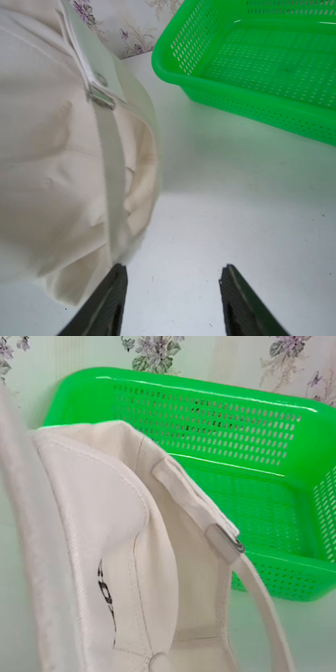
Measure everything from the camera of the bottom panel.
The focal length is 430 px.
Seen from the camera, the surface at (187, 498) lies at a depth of 223 millimeters.
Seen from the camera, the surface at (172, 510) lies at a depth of 237 millimeters.
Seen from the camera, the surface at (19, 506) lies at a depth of 81 millimeters.
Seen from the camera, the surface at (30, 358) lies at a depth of 522 millimeters.
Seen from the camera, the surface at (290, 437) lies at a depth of 610 millimeters.
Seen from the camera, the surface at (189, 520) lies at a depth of 232 millimeters.
